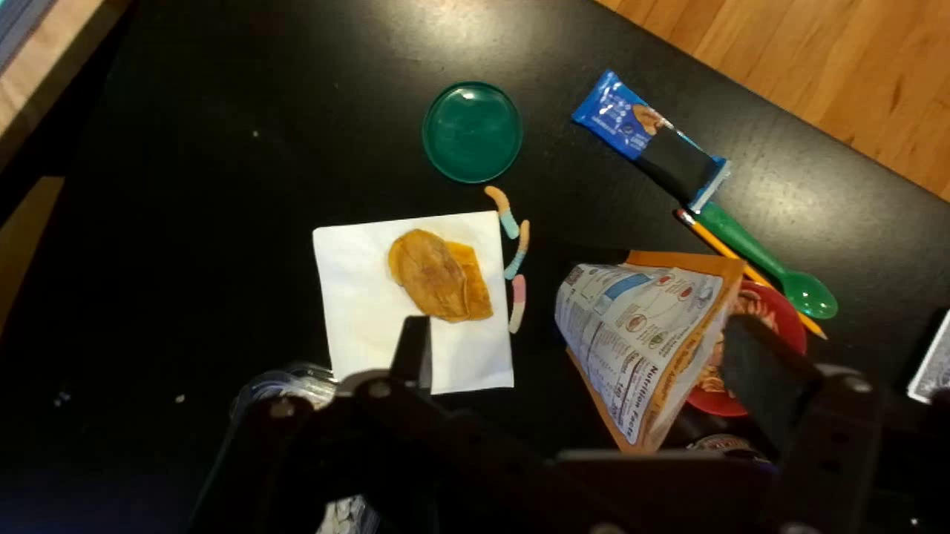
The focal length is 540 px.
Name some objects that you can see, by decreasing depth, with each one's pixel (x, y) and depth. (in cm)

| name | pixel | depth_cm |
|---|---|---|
| white paper napkin | [365, 311] | 50.3 |
| dried mango slice | [477, 297] | 49.7 |
| dried mango slice | [422, 262] | 48.7 |
| green plastic spoon | [808, 295] | 48.6 |
| green round lid | [472, 133] | 48.0 |
| clear plastic bag | [312, 383] | 48.0 |
| blue snack bar wrapper | [615, 113] | 46.8 |
| orange snack bag | [640, 332] | 35.9 |

